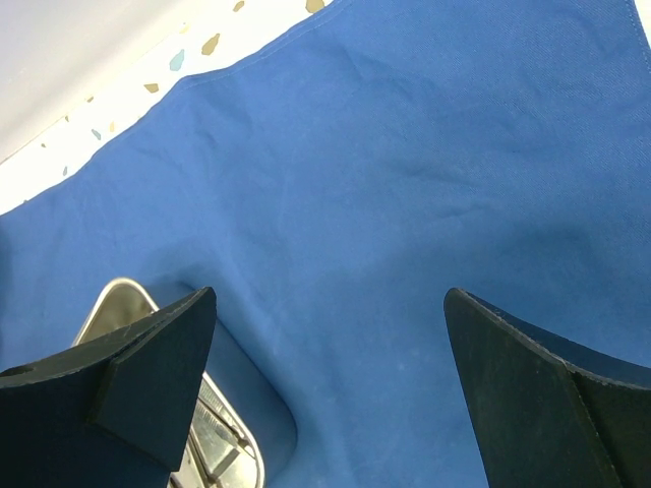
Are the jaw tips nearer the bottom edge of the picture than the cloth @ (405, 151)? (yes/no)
yes
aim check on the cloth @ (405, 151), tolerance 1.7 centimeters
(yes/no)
no
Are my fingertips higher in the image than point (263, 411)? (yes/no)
yes
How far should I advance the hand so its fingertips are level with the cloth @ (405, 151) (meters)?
0.084 meters
